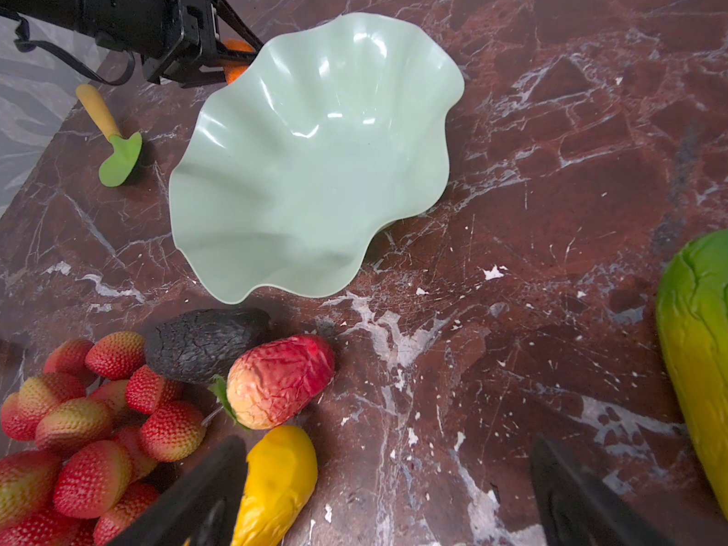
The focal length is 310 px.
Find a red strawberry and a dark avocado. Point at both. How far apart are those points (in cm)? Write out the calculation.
Red strawberry: pixel (95, 476), depth ≈ 18.1 cm
Dark avocado: pixel (196, 344), depth ≈ 20.9 cm
Gap in the image plane ≈ 7.9 cm
Depth gap = 20.9 - 18.1 = 2.8 cm
Straight-line distance = √(gap in the image plane² + depth gap²) = √(7.9² + 2.8²) = 8.4 cm
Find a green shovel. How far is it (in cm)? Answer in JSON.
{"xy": [117, 166], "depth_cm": 40.2}
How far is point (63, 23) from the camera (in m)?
0.236
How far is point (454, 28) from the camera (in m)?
0.299
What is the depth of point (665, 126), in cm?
20.6
